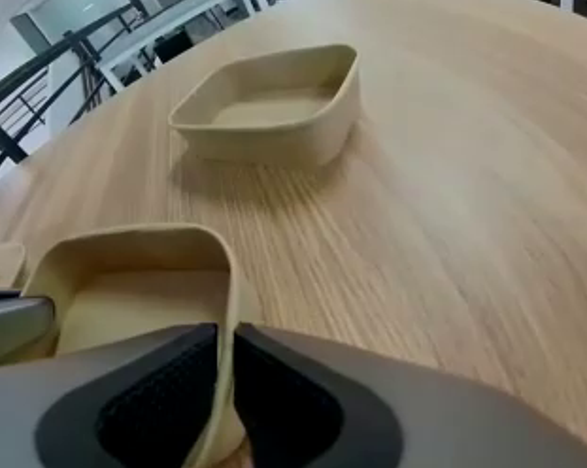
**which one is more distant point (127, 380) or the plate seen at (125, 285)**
The plate seen at (125, 285).

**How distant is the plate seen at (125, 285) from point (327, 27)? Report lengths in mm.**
396 mm.

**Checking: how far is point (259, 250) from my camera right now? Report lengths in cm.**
17 cm.

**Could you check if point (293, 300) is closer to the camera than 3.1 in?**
No.

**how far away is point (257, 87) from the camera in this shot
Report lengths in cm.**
26 cm.

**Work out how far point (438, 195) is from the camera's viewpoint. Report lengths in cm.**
16 cm.

